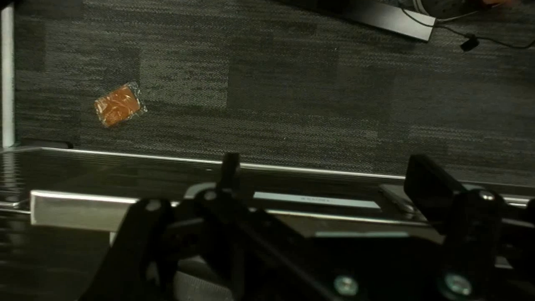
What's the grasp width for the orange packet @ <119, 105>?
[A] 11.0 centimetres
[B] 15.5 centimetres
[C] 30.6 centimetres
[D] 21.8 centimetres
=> A
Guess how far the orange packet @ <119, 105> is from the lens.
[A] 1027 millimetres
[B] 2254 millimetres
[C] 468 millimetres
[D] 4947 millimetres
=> A
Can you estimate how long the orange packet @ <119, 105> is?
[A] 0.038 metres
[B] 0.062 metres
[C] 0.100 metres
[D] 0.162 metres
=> D
